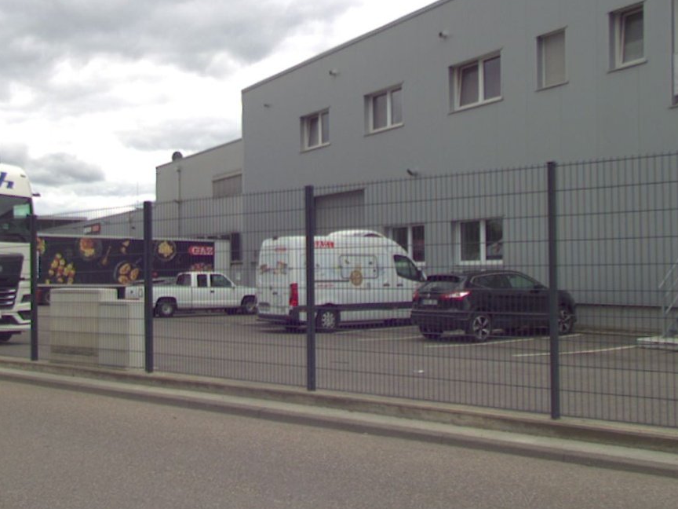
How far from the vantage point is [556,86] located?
70.0 feet

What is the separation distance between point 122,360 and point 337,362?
13.5 ft

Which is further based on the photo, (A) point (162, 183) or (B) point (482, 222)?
(A) point (162, 183)

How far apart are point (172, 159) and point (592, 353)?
161ft

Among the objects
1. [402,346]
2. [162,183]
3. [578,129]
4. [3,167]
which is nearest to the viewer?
[3,167]

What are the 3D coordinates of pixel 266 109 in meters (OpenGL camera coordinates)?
(-3.22, 6.10, -33.78)

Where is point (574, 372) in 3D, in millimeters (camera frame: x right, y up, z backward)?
(3342, -1654, -11823)

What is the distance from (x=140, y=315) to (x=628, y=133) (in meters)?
14.0

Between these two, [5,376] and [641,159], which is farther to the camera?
[641,159]

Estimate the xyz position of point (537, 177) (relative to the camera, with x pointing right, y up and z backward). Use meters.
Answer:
(5.20, 2.01, -21.79)

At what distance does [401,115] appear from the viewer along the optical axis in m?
27.0

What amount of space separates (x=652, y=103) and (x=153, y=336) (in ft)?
46.4

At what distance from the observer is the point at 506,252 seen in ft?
74.5

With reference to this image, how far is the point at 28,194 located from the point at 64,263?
618cm

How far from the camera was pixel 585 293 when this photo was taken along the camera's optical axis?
20.6 m

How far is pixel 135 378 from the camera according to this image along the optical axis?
937cm

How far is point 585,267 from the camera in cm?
2059

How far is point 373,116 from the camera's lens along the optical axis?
28191 mm

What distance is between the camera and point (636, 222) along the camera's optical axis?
19415 millimetres

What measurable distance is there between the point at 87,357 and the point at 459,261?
52.6 ft

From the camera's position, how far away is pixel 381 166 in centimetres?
2727

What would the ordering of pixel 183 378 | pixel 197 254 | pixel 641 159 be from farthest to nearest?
pixel 197 254 > pixel 641 159 > pixel 183 378

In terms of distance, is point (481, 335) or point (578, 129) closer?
point (481, 335)
